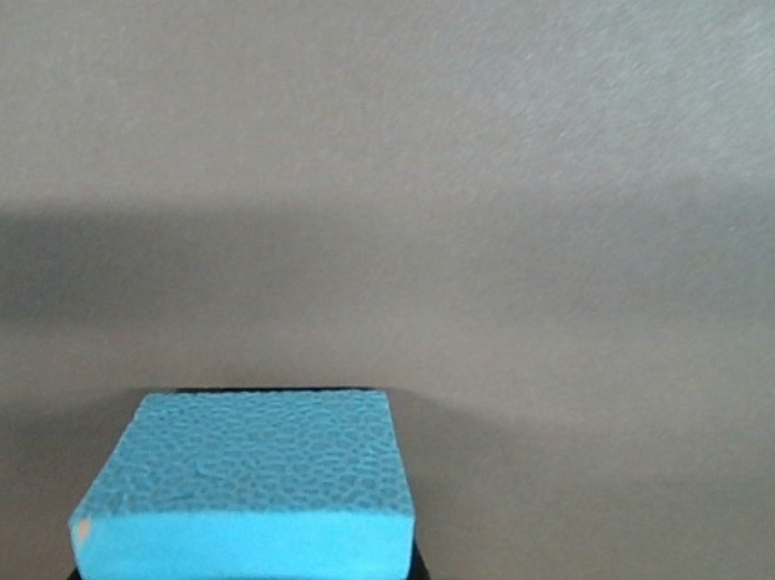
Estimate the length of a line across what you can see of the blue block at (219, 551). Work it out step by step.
True size ≈ 5.8 cm
Opposite edges: (75, 551), (411, 551)
Apparent size = 411 − 75 = 336 px
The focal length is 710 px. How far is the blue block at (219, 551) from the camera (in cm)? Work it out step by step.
Depth = focal length × true size ÷ apparent size = 710 × 5.8 ÷ 336 = 12.3 cm
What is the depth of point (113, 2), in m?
0.17
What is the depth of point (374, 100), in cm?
16.6
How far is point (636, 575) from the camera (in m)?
0.18
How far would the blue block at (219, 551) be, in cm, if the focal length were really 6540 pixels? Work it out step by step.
Depth = focal length × true size ÷ apparent size = 6540 × 5.8 ÷ 336 = 112.9 cm
